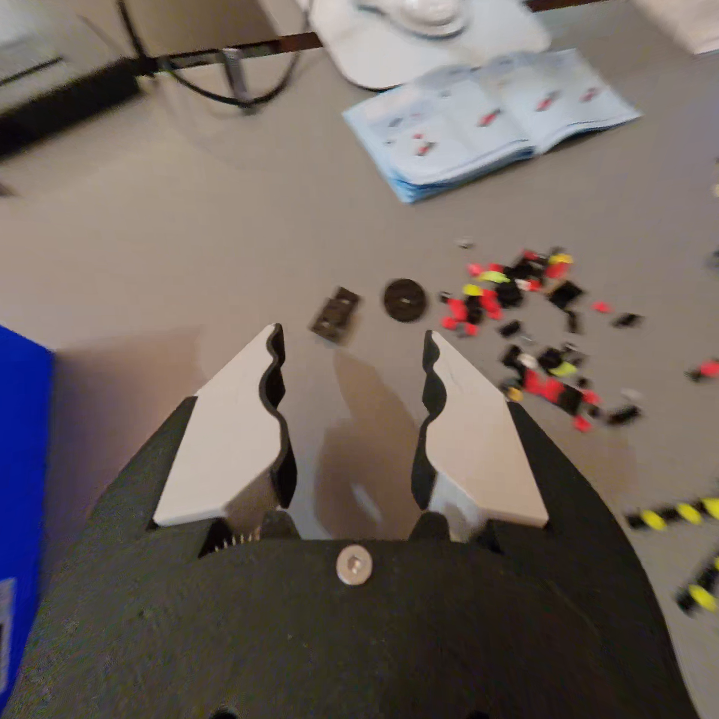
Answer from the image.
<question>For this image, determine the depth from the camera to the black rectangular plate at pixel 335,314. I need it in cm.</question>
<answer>Maybe 18.7 cm.</answer>
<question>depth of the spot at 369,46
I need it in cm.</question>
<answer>Somewhere near 27.5 cm.</answer>
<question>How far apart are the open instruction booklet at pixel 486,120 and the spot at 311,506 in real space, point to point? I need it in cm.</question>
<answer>~31.6 cm</answer>
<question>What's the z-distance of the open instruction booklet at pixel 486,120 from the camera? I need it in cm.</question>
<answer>24.7 cm.</answer>
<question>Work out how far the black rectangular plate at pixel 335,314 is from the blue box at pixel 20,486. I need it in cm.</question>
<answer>It comes to 17.4 cm.</answer>
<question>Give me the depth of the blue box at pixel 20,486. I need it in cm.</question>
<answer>I'd say 14.0 cm.</answer>
